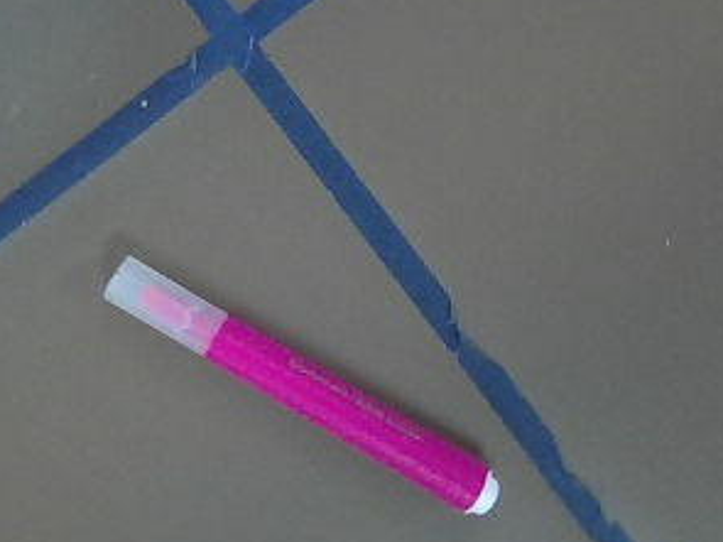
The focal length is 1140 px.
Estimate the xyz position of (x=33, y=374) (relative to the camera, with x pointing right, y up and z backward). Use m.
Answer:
(-0.103, -0.032, -0.350)

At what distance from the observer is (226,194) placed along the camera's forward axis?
1.137 feet

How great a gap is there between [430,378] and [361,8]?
114 millimetres

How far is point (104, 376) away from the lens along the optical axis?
0.35m

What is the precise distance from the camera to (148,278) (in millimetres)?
342

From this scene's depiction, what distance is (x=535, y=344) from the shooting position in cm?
35.3

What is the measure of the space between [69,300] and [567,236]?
0.15m

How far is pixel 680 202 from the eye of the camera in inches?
13.80

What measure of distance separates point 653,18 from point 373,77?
0.08m

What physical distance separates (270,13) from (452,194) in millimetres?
77

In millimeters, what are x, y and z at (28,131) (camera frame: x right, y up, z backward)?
(-102, 43, -343)

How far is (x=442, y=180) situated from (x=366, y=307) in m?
0.04

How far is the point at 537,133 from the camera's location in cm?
34.7

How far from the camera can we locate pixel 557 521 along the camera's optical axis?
0.36 m

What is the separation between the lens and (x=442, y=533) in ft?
1.18

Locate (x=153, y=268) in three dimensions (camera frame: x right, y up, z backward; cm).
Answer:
(-6.4, 0.1, -34.5)

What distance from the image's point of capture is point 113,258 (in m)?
0.35

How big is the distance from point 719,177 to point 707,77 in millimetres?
30
